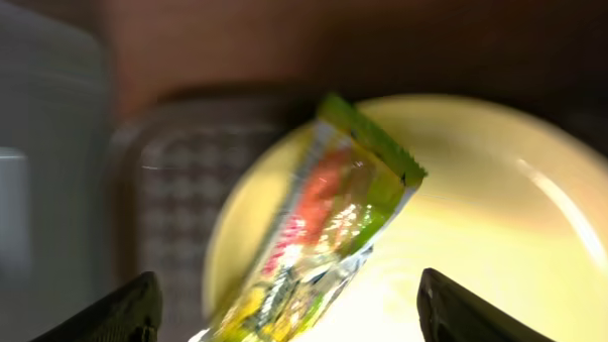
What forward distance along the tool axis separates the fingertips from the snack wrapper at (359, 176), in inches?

approx. 2.3 inches

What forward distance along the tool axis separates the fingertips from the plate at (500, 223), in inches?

approx. 2.0 inches

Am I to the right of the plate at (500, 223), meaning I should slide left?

nope

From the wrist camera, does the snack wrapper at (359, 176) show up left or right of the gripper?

right

